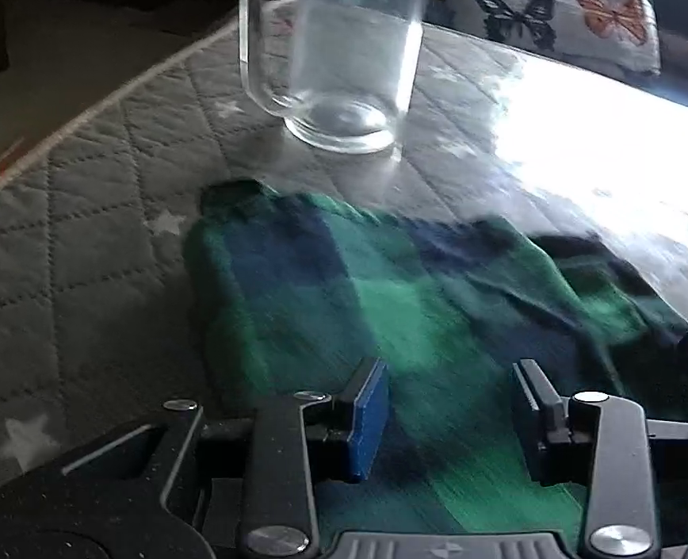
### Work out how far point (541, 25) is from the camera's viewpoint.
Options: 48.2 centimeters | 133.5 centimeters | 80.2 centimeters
133.5 centimeters

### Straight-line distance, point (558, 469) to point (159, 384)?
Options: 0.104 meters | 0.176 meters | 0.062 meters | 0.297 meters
0.176 meters

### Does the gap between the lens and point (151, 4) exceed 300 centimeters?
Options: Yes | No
No

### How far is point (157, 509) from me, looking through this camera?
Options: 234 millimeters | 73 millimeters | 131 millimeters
73 millimeters

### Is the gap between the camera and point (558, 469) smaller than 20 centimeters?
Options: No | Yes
Yes

